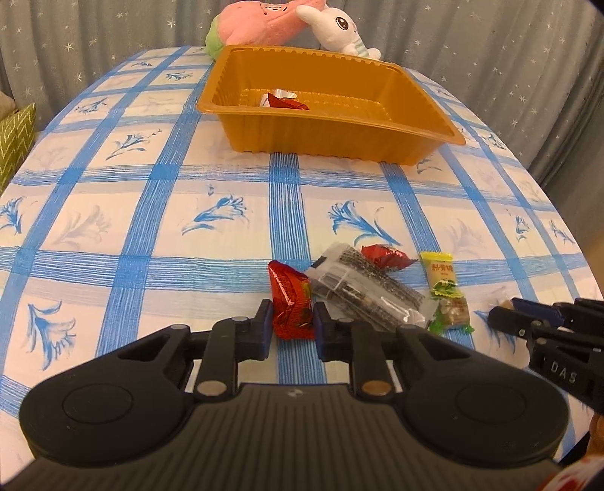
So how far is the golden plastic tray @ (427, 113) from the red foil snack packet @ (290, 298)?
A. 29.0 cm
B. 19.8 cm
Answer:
A
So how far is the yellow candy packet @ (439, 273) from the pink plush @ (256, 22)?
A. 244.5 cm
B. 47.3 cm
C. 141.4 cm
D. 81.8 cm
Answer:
B
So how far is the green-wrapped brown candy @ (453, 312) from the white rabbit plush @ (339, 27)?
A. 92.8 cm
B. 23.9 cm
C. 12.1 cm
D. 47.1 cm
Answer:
D
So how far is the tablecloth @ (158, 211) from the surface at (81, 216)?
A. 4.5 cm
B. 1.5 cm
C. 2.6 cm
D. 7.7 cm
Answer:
D
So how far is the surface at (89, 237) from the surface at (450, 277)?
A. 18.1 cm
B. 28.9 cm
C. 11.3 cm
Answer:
B
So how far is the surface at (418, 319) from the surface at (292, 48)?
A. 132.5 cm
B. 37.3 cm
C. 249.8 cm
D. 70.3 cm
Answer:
B
